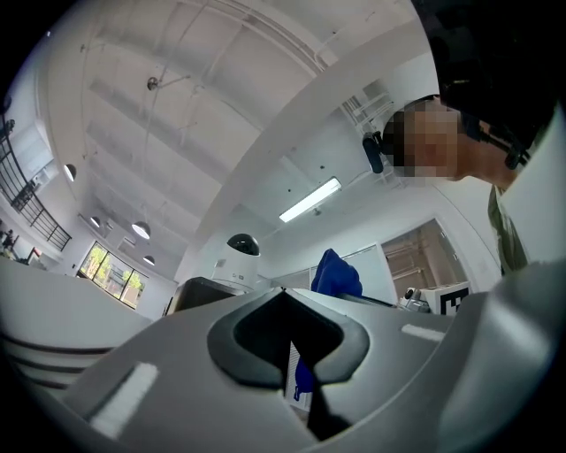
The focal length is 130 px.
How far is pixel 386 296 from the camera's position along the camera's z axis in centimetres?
140.9

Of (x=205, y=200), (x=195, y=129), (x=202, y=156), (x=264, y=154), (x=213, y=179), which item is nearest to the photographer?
(x=264, y=154)

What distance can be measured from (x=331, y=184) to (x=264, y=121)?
145.3 cm

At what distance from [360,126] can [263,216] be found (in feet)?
9.43

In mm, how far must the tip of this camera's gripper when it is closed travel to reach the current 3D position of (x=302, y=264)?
2885

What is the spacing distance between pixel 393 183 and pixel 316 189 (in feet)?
5.54

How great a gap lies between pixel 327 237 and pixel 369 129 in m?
2.08

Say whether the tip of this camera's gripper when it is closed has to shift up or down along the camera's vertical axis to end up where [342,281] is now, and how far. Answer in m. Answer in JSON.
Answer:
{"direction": "down", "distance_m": 0.025}

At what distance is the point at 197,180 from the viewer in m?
2.67

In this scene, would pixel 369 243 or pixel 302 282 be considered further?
pixel 302 282

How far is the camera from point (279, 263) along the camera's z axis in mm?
3405

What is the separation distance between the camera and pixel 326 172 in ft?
7.82

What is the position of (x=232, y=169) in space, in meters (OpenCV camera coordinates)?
(-1.042, -1.121, 2.498)

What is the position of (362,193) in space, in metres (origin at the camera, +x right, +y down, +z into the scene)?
(1.623, -0.647, 2.489)

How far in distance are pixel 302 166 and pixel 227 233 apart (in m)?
2.25

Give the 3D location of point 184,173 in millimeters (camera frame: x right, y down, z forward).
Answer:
(-2270, -1164, 2539)

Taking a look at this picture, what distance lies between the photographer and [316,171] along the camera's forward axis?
2396mm

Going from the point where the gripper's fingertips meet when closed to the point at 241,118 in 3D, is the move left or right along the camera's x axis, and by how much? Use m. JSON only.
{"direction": "left", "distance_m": 0.682}

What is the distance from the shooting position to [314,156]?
2185mm

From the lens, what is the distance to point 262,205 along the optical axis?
10.714 feet

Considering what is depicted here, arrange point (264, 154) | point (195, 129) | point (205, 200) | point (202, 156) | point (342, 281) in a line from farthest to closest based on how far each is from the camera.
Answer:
point (205, 200), point (202, 156), point (195, 129), point (264, 154), point (342, 281)

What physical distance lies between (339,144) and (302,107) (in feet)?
5.73

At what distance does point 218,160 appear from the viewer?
7.705ft

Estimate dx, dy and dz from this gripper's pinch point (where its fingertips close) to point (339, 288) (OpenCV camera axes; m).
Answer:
(0.067, 0.034, 0.052)

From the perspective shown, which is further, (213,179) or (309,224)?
(309,224)

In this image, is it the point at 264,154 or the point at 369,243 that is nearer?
the point at 264,154

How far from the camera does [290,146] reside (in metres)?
0.78
